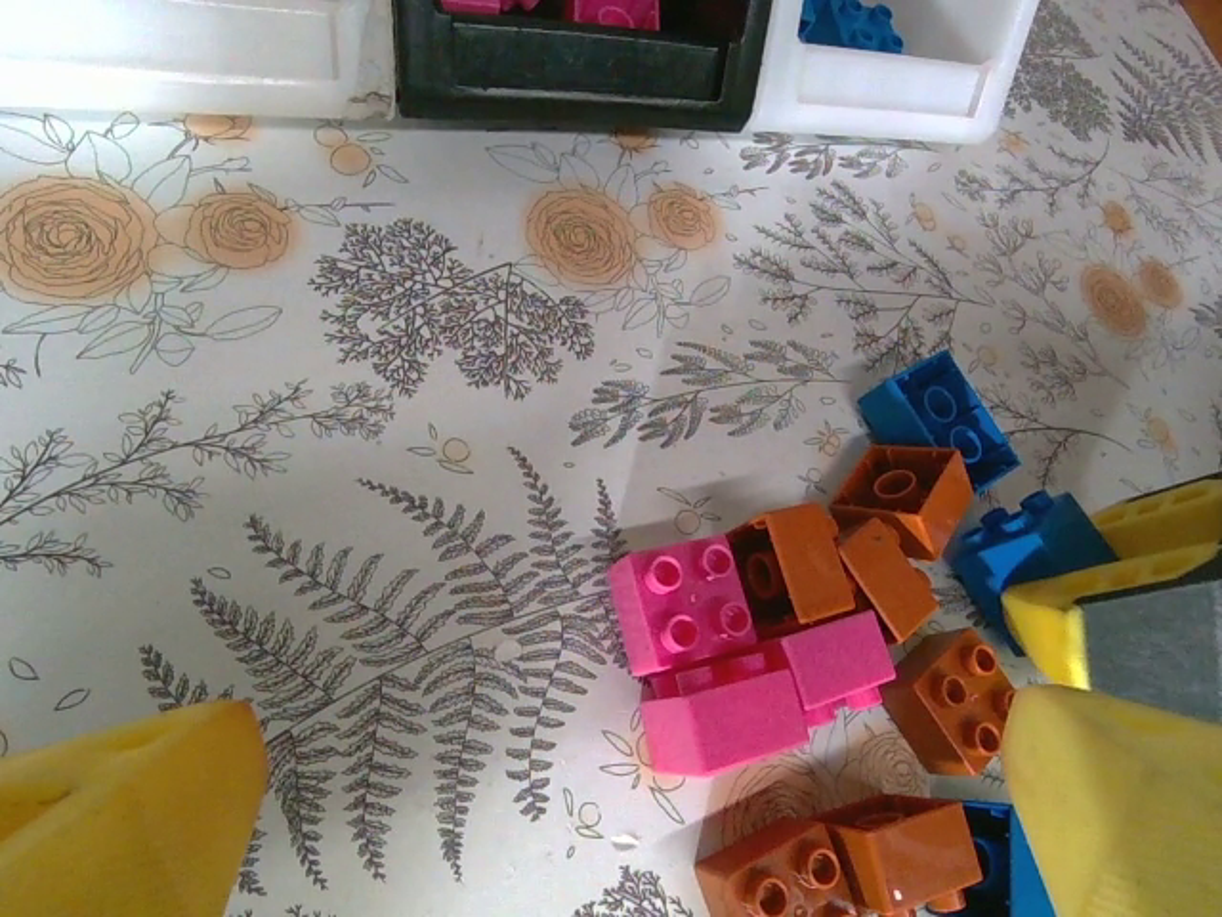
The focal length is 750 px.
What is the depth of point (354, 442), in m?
0.205
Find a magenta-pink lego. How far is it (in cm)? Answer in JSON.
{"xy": [676, 597], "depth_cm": 20.1}
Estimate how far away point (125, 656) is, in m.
0.170
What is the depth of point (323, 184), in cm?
22.9
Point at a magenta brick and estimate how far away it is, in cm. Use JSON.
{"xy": [732, 725], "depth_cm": 18.1}
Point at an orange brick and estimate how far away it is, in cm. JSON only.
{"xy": [898, 591], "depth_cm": 21.0}
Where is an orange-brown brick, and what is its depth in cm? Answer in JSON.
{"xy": [948, 698], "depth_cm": 21.9}
